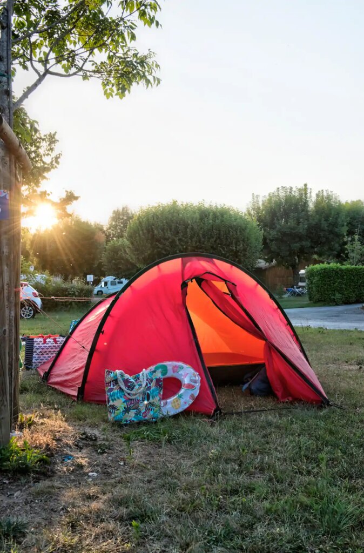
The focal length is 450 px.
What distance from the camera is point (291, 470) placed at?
3.22 m

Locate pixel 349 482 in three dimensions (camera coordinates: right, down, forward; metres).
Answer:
(1.12, 1.37, 3.03)

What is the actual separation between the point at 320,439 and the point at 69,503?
2100mm

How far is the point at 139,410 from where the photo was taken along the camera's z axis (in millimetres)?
4270

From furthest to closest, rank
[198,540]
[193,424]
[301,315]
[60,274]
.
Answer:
1. [60,274]
2. [301,315]
3. [193,424]
4. [198,540]

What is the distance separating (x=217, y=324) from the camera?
6.38 m

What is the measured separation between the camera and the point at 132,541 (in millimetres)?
2379

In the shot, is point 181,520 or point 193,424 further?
point 193,424

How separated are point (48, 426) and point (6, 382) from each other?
0.97 metres

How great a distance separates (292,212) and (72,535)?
3654cm

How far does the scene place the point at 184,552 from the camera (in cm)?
230

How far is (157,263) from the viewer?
5.45 meters

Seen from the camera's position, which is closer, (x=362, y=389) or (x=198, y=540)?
(x=198, y=540)

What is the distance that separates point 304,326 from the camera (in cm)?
1311

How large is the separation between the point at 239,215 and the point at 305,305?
637 centimetres

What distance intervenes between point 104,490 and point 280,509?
43.7 inches

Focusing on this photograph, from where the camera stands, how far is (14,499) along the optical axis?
9.12ft

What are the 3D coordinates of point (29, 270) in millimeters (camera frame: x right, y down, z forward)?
(-5846, -238, 17422)

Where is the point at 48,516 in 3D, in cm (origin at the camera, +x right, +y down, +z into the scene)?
(-76, 137, 261)

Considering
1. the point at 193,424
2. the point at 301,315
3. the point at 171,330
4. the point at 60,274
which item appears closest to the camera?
the point at 193,424

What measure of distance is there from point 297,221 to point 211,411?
33565 millimetres

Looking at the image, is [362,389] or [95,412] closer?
[95,412]

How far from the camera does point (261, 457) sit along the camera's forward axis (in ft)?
11.2
